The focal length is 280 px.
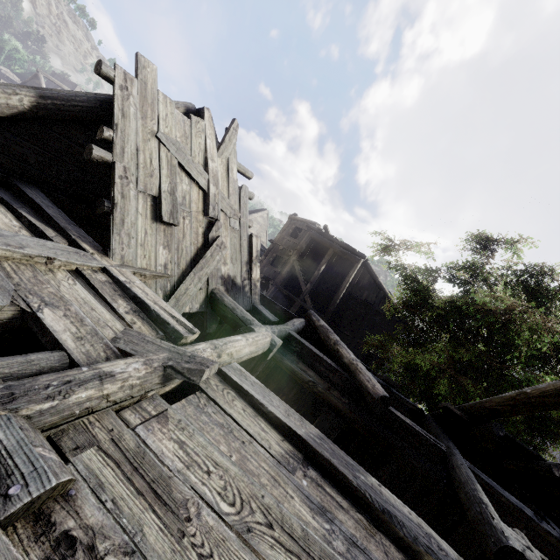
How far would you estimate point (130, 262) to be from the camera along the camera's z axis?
14.2 ft

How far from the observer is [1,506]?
3.46 ft

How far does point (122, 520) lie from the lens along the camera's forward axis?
1.34m

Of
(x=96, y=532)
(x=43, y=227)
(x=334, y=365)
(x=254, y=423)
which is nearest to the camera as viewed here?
(x=96, y=532)

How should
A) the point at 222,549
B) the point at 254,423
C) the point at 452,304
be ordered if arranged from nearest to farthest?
the point at 222,549, the point at 254,423, the point at 452,304

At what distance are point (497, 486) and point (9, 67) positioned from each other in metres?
68.9

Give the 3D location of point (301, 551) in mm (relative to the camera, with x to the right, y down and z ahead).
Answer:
(132, 1669, 1720)

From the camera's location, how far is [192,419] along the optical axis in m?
2.24

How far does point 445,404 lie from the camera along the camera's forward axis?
682 cm

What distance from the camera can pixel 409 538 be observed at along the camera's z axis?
2.47 m

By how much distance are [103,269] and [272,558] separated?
11.8ft

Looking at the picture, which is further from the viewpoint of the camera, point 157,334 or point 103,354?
point 157,334

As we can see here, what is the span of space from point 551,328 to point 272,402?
29.1 feet

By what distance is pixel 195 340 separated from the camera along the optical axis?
417 inches

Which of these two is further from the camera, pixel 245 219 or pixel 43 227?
pixel 245 219

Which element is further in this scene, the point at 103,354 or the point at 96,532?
the point at 103,354

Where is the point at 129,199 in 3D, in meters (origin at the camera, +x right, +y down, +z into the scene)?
(-2.37, -1.26, 4.39)

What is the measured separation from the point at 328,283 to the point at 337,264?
1793 millimetres

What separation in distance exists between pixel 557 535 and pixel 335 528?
20.7 feet

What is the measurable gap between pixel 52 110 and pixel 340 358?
24.7ft

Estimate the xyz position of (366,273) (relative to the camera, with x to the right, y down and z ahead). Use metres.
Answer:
(7.07, -0.54, 22.97)

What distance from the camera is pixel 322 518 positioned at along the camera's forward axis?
2.17 meters

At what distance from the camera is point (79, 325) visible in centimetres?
253
